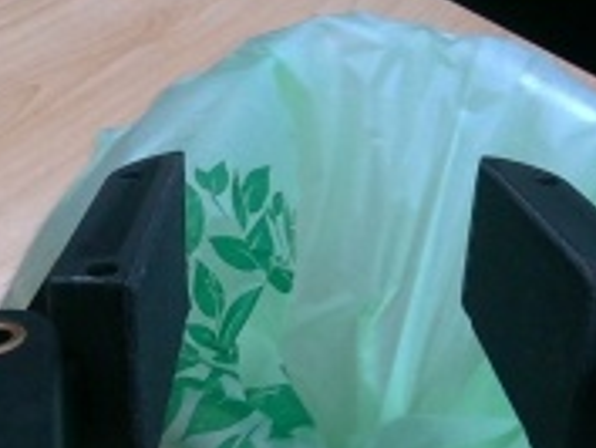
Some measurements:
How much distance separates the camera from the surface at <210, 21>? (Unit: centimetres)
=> About 43.6 cm from the camera.
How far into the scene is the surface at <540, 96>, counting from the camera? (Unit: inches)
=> The camera is 6.6 in from the surface at <540, 96>.
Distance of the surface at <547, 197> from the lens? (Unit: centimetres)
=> Depth: 9.3 cm.
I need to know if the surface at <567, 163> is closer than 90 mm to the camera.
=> no
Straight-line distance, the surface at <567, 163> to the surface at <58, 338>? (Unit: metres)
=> About 0.126 m apart.
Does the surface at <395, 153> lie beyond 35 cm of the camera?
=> no
